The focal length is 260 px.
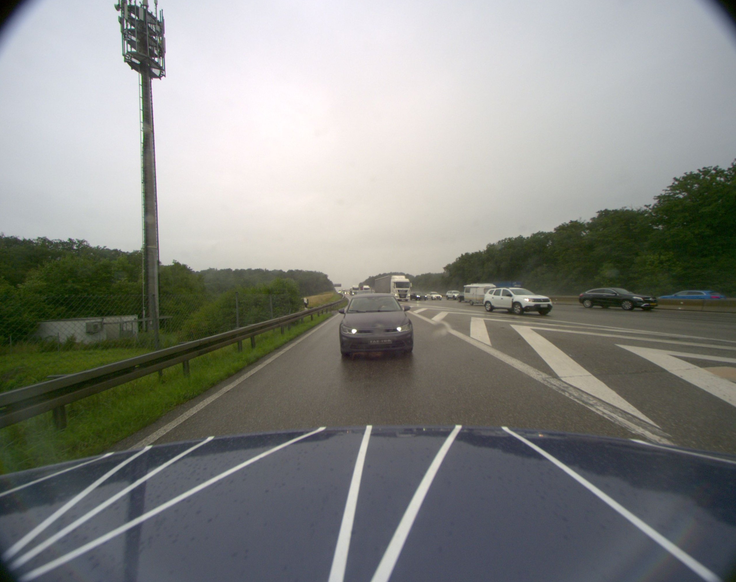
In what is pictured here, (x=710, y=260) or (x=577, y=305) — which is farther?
(x=710, y=260)

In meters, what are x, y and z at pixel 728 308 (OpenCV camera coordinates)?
(23.08, 1.11, 16.71)

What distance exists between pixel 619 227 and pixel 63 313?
102854 mm

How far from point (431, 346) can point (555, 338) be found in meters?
3.83

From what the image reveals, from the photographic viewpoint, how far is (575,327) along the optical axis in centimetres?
1007

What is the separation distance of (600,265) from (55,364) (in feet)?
348

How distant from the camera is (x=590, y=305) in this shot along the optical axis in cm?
2191

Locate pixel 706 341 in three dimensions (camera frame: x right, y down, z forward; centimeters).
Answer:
(931, 138, 717)

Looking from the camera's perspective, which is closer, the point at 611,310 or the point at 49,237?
the point at 611,310

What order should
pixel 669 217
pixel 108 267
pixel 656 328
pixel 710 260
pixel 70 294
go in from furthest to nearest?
1. pixel 669 217
2. pixel 710 260
3. pixel 108 267
4. pixel 70 294
5. pixel 656 328

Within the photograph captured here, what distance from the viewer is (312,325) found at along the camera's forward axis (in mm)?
13170

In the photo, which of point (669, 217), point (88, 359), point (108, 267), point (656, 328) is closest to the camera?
point (656, 328)

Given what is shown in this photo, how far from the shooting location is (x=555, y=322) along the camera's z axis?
465 inches

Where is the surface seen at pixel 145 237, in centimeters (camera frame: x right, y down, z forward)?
(-3000, -716, 3596)

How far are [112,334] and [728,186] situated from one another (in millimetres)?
95300

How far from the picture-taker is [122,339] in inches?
1017

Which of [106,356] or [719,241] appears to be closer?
[106,356]

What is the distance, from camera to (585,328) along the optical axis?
9630 millimetres

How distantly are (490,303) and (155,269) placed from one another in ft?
138

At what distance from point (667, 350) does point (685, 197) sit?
236 feet

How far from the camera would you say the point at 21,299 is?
26889 mm

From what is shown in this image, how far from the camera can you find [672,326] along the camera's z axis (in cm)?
1053

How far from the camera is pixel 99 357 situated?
72.2 feet
